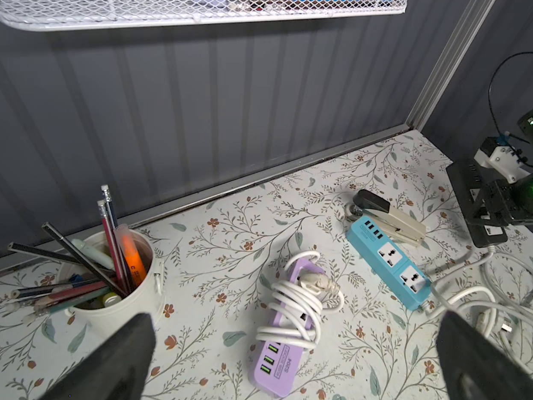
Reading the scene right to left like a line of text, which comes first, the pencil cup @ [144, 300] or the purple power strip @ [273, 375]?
the purple power strip
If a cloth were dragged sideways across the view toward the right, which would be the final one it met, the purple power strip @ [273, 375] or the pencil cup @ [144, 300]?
the purple power strip
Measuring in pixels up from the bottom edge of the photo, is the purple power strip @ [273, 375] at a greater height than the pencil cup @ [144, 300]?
no
